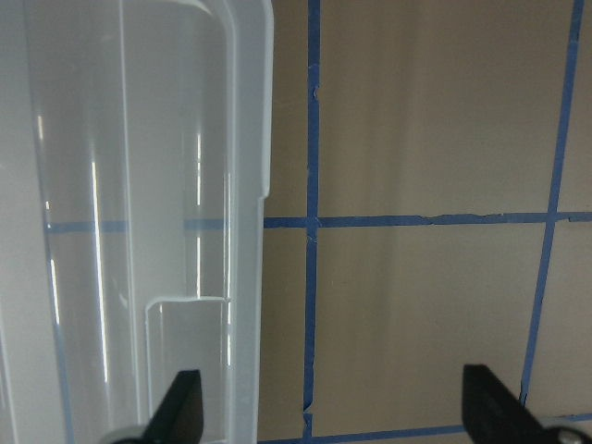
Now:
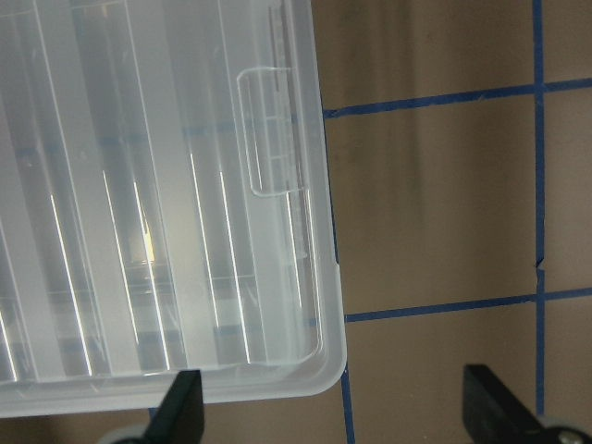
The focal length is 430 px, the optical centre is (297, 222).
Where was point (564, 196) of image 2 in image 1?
[337, 339]
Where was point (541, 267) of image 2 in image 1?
[309, 411]
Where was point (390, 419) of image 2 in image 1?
out of view
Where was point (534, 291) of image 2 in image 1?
[300, 435]
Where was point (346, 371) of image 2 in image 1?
out of view
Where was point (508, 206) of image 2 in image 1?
[273, 346]
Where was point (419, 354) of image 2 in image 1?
out of view
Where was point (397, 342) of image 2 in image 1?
out of view
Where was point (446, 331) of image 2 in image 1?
out of view
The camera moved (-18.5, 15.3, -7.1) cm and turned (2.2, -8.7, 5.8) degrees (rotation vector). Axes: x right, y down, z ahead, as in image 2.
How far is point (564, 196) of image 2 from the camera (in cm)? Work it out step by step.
In image 1: (337, 339)
Lens distortion: small
Corrected for the turn = (337, 339) rotated by (-2.2, 8.7, -5.8) degrees = (418, 352)
Shift in y = 352 - 196 = 156 px
Pixels from centre = 352 - 222 = 130 px
Depth = (focal length × move down - pixels from centre × move ahead) / shift = (430 × 15.3 - 130 × (-7.1)) / 156 = (6579 - (-923)) / 156 = 7502 / 156 = 48.1 cm
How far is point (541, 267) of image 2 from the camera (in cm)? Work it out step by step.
In image 1: (309, 411)
Lens distortion: small
Corrected for the turn = (309, 411) rotated by (-2.2, 8.7, -5.8) degrees = (397, 429)
Shift in y = 429 - 267 = 162 px
Pixels from centre = 429 - 222 = 207 px
Depth = (focal length × move down - pixels from centre × move ahead) / shift = (430 × 15.3 - 207 × (-7.1)) / 162 = (6579 - (-1469.7)) / 162 = 8048.7 / 162 = 49.7 cm
